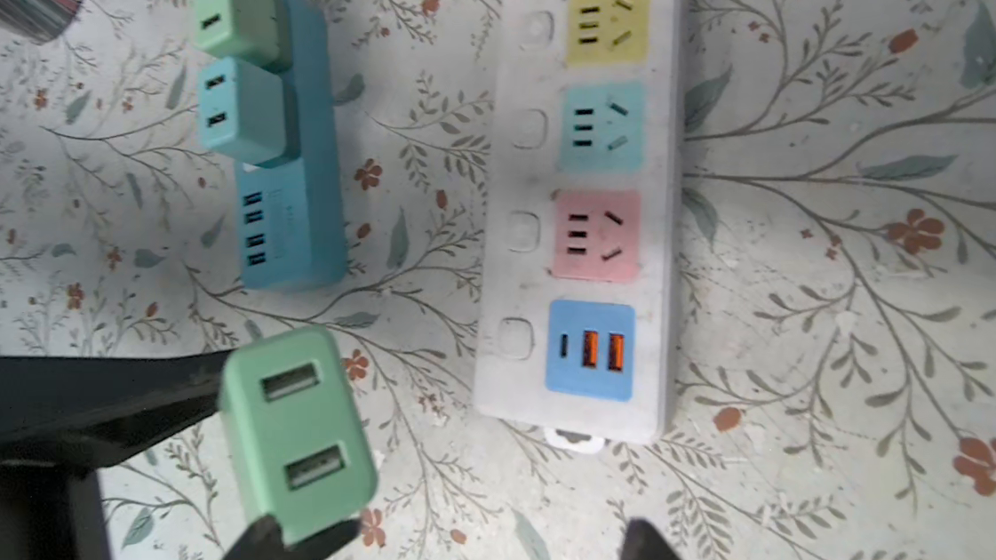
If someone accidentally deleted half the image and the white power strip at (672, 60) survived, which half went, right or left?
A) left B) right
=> A
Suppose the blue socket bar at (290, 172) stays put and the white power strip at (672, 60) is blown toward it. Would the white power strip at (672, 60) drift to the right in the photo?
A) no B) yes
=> A
